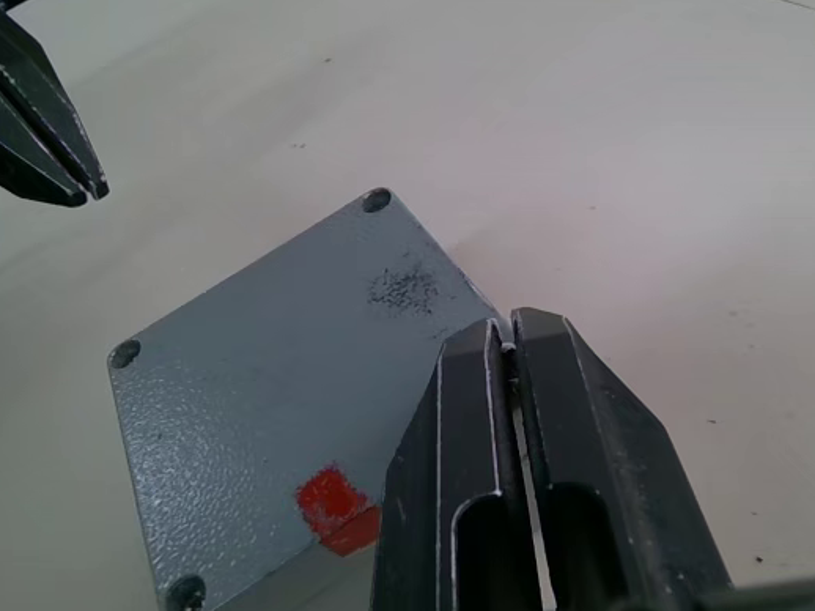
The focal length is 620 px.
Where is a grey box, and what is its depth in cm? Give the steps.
Pixel: (269, 396)
Edge pixels: (140, 520), (489, 306)
Apparent size = sqrt((489 - 140)^2 + (520 - 306)^2) = 409 px
Physical size ≈ 7.3 cm
Depth = focal length * physical size / apparent size = 620 * 7.3 / 409 = 11.1 cm
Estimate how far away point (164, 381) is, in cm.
12.3
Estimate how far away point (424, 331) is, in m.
0.116
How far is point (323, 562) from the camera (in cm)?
10.2
